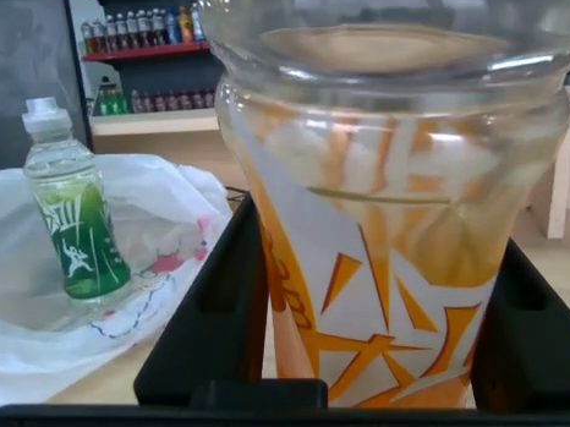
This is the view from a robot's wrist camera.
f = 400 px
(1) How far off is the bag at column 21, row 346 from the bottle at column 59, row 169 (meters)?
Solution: Roughly 0.172 m
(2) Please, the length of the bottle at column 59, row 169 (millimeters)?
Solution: Roughly 231 mm
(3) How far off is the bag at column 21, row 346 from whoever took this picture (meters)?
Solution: Roughly 0.369 m
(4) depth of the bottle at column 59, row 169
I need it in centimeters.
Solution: Roughly 40.6 cm
